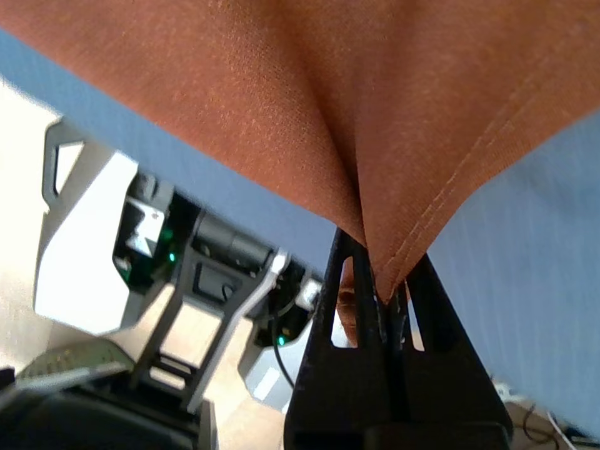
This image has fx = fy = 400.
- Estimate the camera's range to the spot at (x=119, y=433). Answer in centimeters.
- Depth: 36.8 centimetres.
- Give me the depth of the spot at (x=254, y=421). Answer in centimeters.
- Close to 131.3 centimetres.
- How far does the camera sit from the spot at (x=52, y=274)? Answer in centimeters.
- Around 74.6 centimetres.
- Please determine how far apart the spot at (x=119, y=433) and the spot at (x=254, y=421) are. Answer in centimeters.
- Around 104.8 centimetres.
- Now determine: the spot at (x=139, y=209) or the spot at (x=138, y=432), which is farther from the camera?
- The spot at (x=139, y=209), I'd say.
